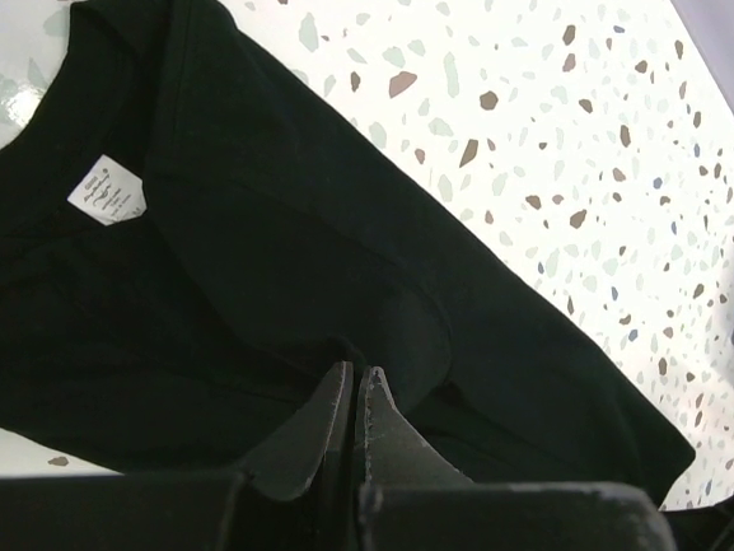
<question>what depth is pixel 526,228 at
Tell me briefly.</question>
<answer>Looks like 41.0 cm.</answer>
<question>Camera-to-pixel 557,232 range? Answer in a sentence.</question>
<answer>It's 42.8 cm away.</answer>
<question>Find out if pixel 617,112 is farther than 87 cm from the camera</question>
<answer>Nope.</answer>
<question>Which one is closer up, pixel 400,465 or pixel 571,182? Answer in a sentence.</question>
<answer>Pixel 400,465 is closer to the camera.</answer>
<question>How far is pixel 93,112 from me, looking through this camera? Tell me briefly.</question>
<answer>Estimated at 25.0 cm.</answer>
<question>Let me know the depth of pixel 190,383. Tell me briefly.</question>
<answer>28.3 cm or so.</answer>
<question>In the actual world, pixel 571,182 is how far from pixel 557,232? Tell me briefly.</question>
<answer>Straight line: 4.7 cm.</answer>
